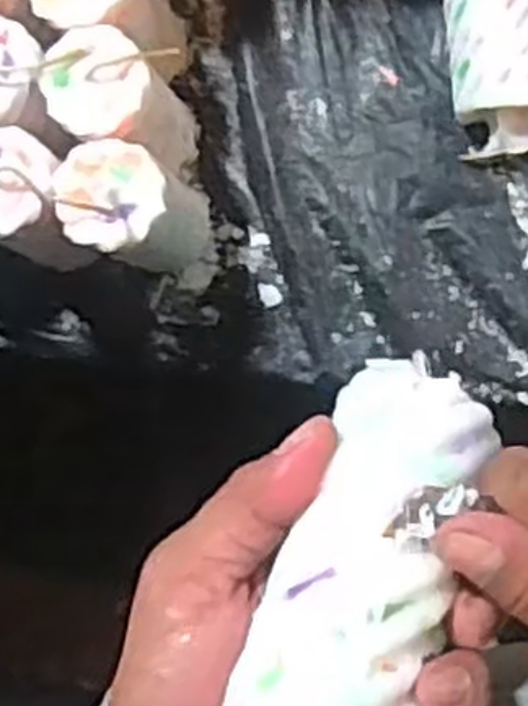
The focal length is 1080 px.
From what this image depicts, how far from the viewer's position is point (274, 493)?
326 millimetres

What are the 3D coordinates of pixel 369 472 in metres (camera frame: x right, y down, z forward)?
(0.031, 0.034, 0.319)

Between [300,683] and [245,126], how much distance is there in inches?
16.19

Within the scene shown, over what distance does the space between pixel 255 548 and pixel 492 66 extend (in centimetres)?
34.3

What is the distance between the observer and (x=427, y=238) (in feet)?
2.012

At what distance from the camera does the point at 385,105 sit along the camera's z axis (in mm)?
622

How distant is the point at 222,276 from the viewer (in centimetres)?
63.5

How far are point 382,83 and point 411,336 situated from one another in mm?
150

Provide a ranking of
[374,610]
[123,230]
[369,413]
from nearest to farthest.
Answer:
1. [374,610]
2. [369,413]
3. [123,230]

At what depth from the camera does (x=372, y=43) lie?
626mm

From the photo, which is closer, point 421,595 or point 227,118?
point 421,595

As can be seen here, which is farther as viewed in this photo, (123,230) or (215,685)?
(123,230)

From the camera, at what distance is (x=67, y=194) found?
509mm

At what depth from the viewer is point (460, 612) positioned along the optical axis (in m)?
0.312

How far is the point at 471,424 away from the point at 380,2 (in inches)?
14.91

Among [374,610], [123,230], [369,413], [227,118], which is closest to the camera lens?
[374,610]

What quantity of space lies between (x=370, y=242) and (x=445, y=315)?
61 millimetres

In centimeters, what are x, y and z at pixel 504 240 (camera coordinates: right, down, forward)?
(13.8, -6.4, 60.5)

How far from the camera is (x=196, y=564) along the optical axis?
1.056 ft

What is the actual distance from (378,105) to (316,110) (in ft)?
0.120

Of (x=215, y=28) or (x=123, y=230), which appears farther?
(x=215, y=28)

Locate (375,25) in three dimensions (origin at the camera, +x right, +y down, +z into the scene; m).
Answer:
(0.066, -0.195, 0.626)

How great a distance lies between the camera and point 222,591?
318 millimetres
